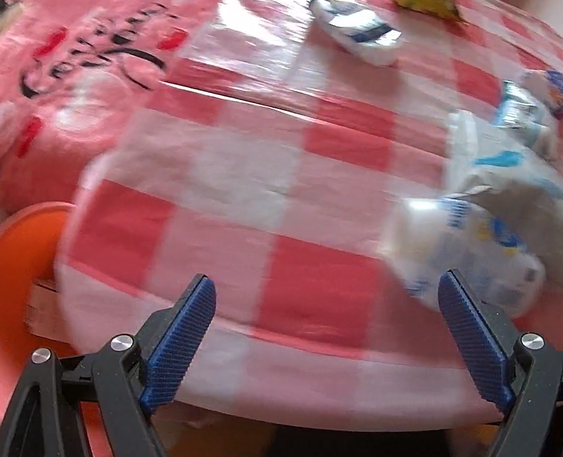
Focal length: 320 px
In the depth comparison of the point at 99,329 and the point at 437,35, the closer one is the point at 99,329.
The range from the camera to the point at 168,291 is 15.0 cm.
Between the point at 191,121 and the point at 489,307, the one that comes first in depth is the point at 489,307.
In this image, the depth of the point at 153,12 is roughly 40.0 cm.
The distance from the camera to the point at 276,44 is 22.5 cm.
The real-world distance between the point at 99,329 and the point at 191,121 is approximately 13.3 cm.
